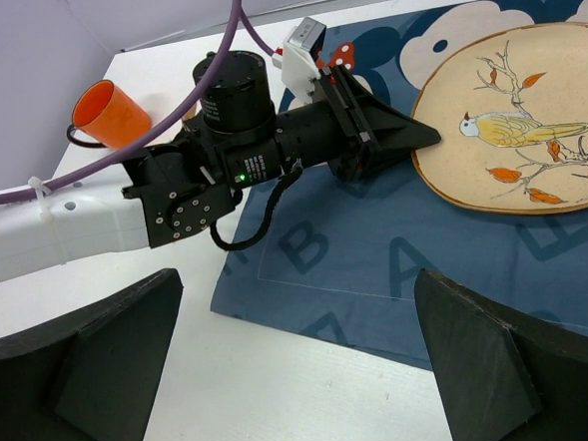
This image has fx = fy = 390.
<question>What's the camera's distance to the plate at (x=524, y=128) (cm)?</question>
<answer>Estimated at 35.6 centimeters.</answer>
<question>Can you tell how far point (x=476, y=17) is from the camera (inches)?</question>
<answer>Looks like 17.3 inches.</answer>
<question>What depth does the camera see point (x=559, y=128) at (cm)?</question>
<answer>The camera is 34.2 centimeters from point (x=559, y=128).</answer>
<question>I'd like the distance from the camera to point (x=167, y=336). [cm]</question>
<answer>Maybe 13.5 centimeters.</answer>
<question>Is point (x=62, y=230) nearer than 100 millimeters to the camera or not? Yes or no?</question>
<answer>No.</answer>
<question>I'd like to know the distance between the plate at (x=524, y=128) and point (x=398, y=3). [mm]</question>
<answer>Straight line: 262 millimeters.</answer>
